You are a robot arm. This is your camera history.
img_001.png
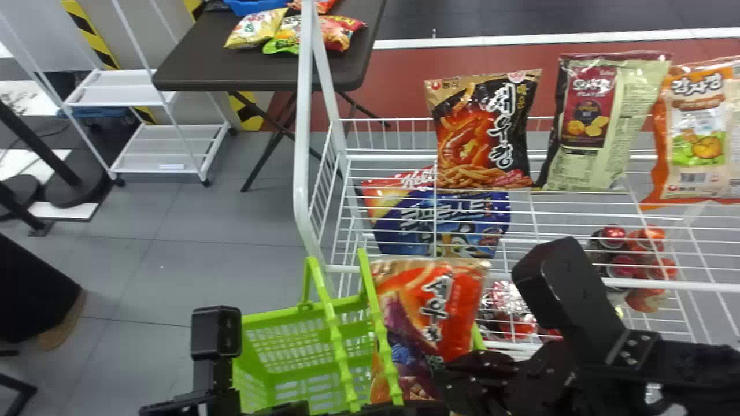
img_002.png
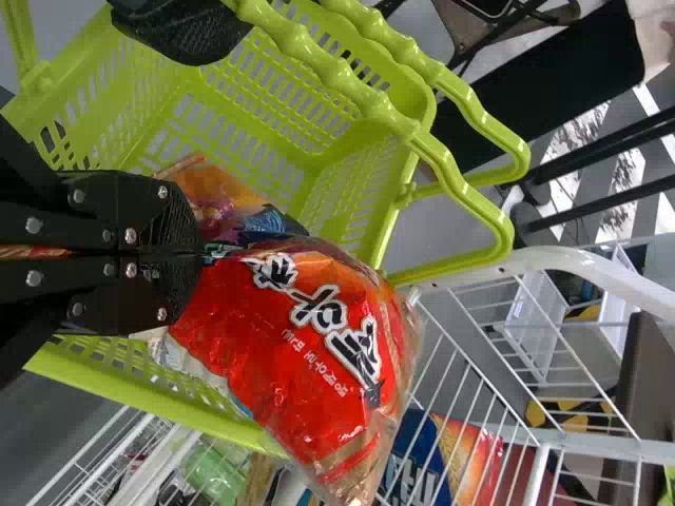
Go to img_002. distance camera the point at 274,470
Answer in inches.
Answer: 20.1in.
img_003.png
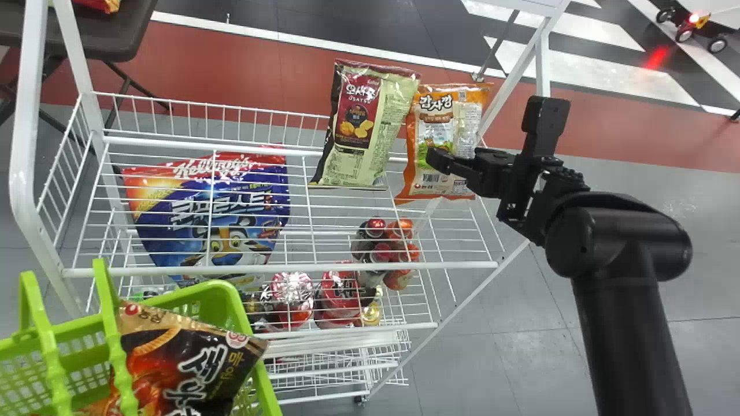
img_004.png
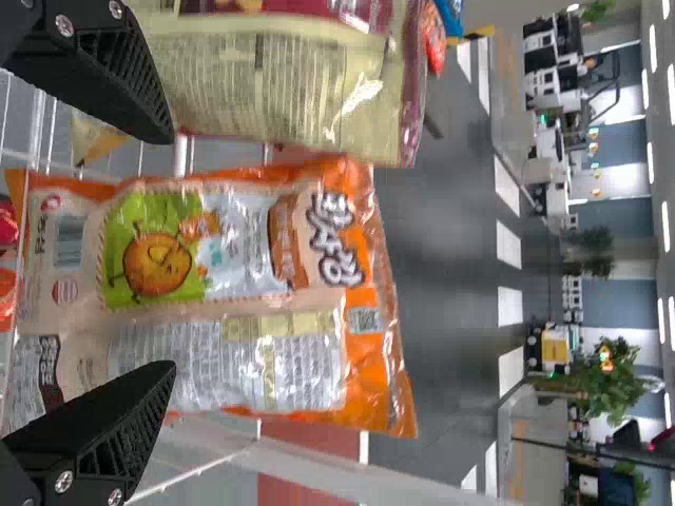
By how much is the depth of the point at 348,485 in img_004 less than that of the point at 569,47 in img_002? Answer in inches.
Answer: 50.2in.
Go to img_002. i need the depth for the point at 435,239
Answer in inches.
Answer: 74.5in.
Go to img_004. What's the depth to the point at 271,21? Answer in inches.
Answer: 8.9in.
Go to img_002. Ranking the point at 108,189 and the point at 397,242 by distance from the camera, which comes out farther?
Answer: The point at 397,242.
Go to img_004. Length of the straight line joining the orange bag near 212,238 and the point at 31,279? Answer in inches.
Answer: 3.6in.
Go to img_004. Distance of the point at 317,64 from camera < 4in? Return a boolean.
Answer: False
